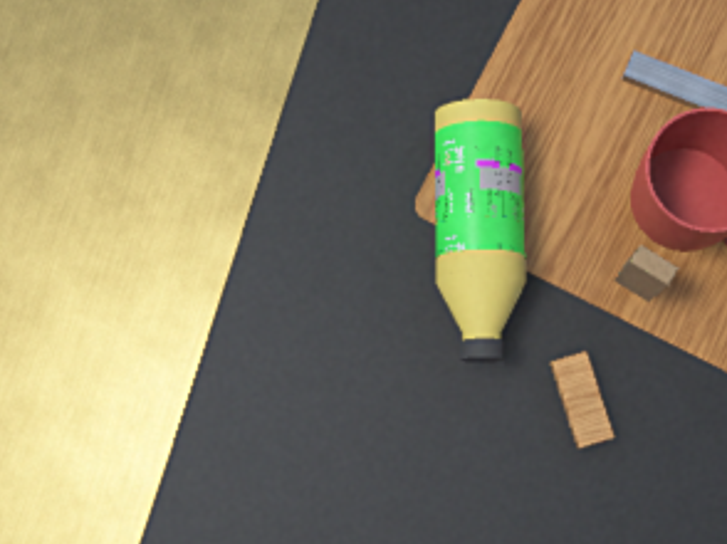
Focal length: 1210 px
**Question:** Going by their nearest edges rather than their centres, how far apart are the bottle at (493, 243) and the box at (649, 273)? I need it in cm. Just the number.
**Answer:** 6.6

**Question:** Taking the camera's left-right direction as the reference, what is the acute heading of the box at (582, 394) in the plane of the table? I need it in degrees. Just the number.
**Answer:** 74

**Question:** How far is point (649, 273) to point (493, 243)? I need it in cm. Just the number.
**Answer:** 10.5

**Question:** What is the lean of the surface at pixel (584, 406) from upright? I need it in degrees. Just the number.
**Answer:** 89

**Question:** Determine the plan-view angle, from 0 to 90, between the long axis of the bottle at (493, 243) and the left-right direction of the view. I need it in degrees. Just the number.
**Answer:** 90

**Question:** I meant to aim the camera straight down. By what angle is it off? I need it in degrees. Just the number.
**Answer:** 12

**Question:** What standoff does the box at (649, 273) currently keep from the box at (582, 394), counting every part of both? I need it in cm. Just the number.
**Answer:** 5.6

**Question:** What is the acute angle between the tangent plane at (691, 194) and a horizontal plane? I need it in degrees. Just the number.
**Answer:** 0

